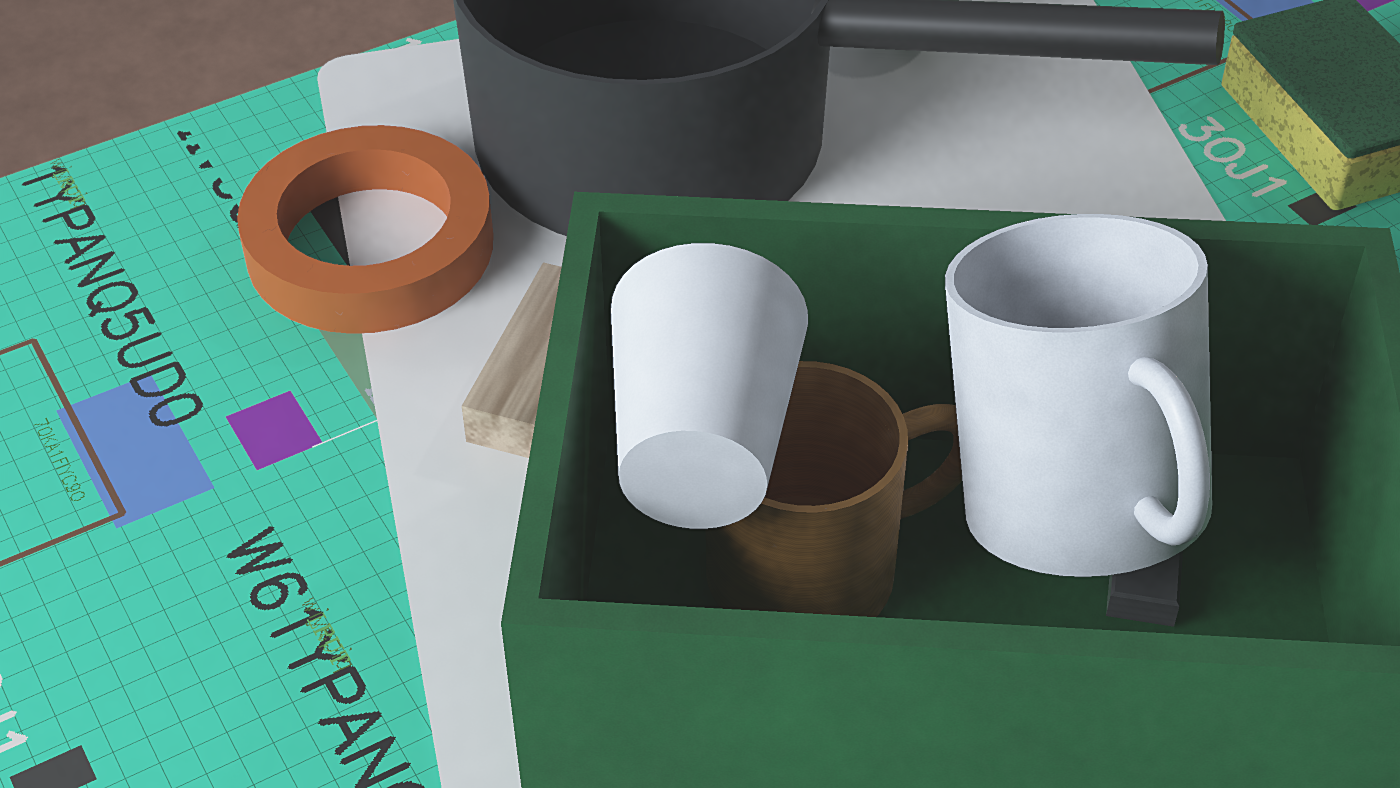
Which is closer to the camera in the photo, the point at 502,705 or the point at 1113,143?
the point at 502,705

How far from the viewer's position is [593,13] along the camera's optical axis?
1.034 meters

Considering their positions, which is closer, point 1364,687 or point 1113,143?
point 1364,687

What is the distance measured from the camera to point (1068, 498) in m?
0.719

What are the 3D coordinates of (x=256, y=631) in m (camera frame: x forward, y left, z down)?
(0.795, 0.168, 0.090)

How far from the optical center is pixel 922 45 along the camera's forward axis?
2.923 ft

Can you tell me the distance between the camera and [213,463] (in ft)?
2.795

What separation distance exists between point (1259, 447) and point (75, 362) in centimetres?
49.4

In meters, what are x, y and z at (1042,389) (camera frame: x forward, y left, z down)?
(0.700, -0.114, -0.002)

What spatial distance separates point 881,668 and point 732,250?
6.19 inches

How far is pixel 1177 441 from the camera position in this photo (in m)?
0.674

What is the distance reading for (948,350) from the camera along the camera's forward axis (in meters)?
0.815

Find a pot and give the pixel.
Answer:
(738, 106)

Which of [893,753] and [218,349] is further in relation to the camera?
[218,349]

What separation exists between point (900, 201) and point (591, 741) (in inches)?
14.05

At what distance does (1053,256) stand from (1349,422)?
125 mm

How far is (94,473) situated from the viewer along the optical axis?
2.784ft

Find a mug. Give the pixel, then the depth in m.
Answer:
(823, 468), 0.814 m

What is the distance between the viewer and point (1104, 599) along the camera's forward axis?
0.798 metres
